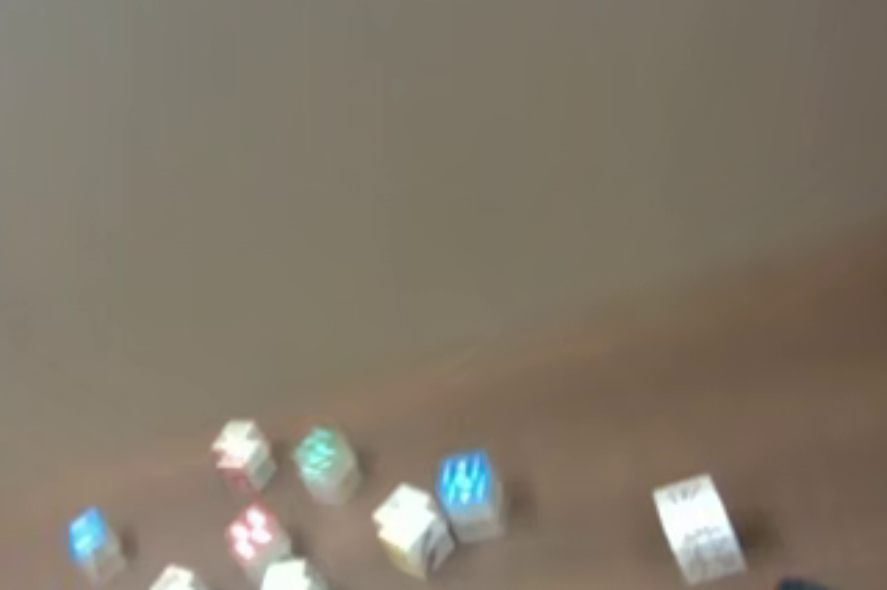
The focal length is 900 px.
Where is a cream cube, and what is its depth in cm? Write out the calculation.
Position in the image: (411, 527)
Edge pixels: (385, 504), (442, 561)
Size in pixels = sqrt((442 - 385)**2 + (561 - 504)**2) = 81 px
Real size ~ 4.8 cm
Depth = focal length * real size / size in pixels = 900 * 4.8 / 81 = 53.3 cm
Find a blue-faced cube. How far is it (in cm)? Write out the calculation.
Position in the image: (467, 488)
Edge pixels: (461, 456), (481, 539)
Size in pixels = sqrt((481 - 461)**2 + (539 - 456)**2) = 85 px
Real size ~ 5.1 cm
Depth = focal length * real size / size in pixels = 900 * 5.1 / 85 = 54.0 cm
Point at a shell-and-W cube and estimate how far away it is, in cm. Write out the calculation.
Position in the image: (325, 458)
Edge pixels: (311, 431), (345, 500)
Size in pixels = sqrt((345 - 311)**2 + (500 - 431)**2) = 77 px
Real size ~ 5.5 cm
Depth = focal length * real size / size in pixels = 900 * 5.5 / 77 = 64.3 cm
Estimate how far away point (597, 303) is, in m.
0.672
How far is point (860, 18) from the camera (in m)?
0.543
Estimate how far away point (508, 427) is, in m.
0.613
